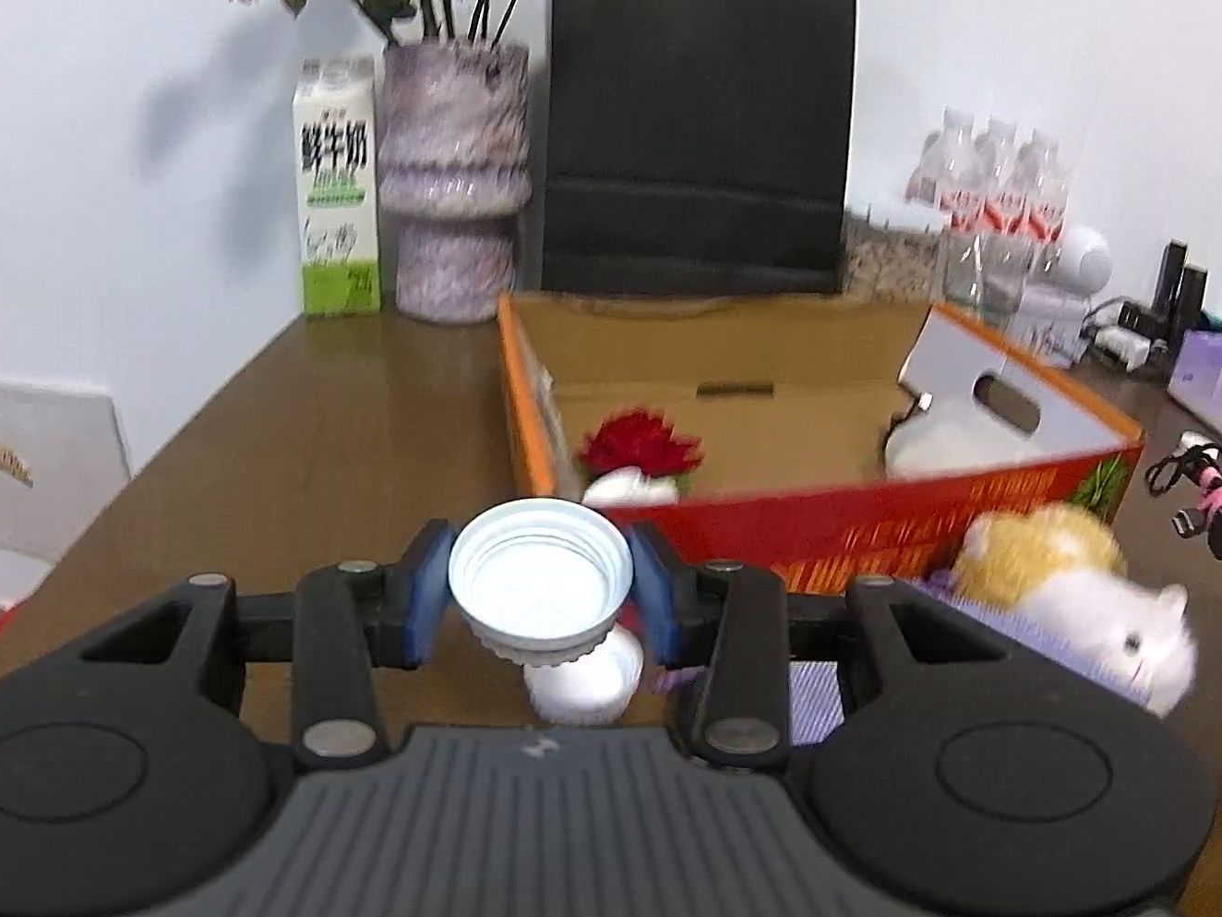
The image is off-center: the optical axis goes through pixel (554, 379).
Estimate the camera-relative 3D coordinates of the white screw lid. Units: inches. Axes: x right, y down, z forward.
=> (0.0, 1.5, 5.2)
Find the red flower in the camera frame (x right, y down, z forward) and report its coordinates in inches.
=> (2.0, 1.6, 13.5)
